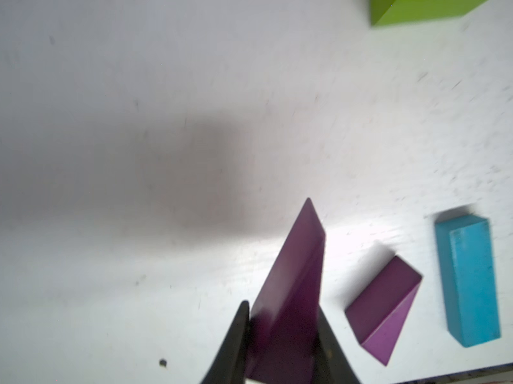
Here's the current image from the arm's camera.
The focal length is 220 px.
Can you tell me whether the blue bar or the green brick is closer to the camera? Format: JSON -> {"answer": "green brick"}
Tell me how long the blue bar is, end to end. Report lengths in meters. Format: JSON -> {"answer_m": 0.092}
